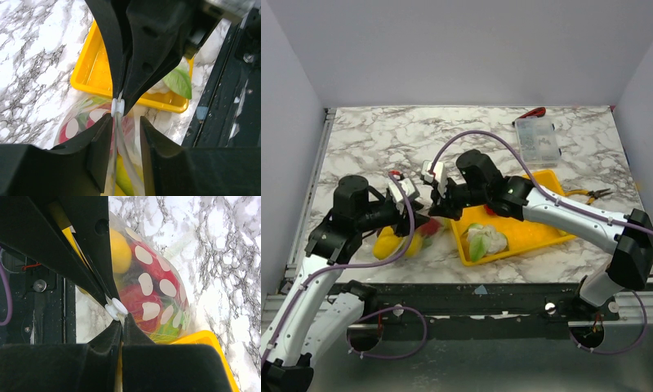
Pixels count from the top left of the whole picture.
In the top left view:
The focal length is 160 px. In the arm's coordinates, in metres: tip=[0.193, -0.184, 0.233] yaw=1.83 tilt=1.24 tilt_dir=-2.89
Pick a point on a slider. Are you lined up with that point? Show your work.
Slider: at (117, 107)
Going straight down, the gripper lands at: (126, 143)
Gap right in the image ≈ -0.006 m
Gap up in the image ≈ 0.008 m
Image right, in the arm's axes = (cos(yaw), sin(yaw)) = (cos(1.83), sin(1.83)) = (-0.256, 0.967)
Image up, in the arm's axes = (-sin(yaw), cos(yaw)) = (-0.967, -0.256)
Move = gap right × image right + gap up × image up = -0.006 × (-0.256, 0.967) + 0.008 × (-0.967, -0.256) = (-0.006, -0.008) m
Goal = tip + move = (0.193, -0.184) + (-0.006, -0.008) = (0.187, -0.192) m
Length of the move = √((-0.006)² + (-0.008)²) = 0.010 m
Lined up (within 0.02 m)? 0.010 < 0.02, so yes
